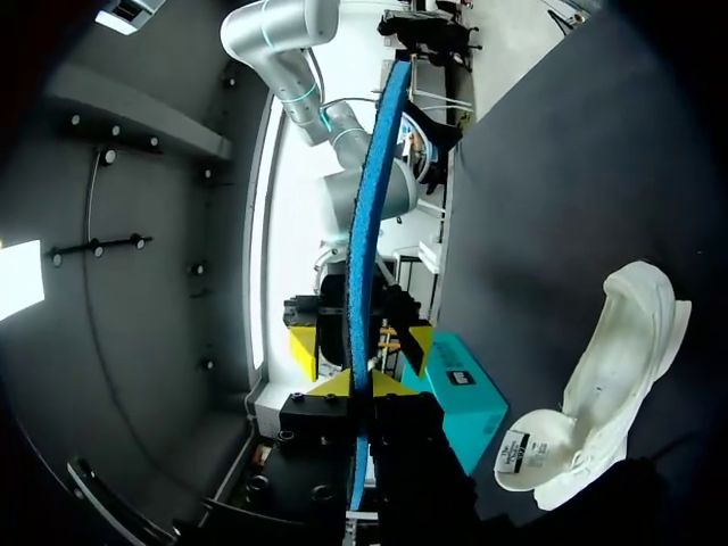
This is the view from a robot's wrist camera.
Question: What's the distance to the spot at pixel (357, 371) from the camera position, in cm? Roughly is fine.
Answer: The spot at pixel (357, 371) sits about 9 centimetres away.

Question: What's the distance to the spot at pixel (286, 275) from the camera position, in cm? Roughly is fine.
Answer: The spot at pixel (286, 275) sits about 327 centimetres away.

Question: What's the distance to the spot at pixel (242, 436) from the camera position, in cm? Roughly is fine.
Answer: The spot at pixel (242, 436) sits about 270 centimetres away.

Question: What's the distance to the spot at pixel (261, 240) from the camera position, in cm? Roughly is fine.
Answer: The spot at pixel (261, 240) sits about 297 centimetres away.

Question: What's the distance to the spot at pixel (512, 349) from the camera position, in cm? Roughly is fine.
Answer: The spot at pixel (512, 349) sits about 37 centimetres away.

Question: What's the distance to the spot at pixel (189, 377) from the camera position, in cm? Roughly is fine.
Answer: The spot at pixel (189, 377) sits about 245 centimetres away.

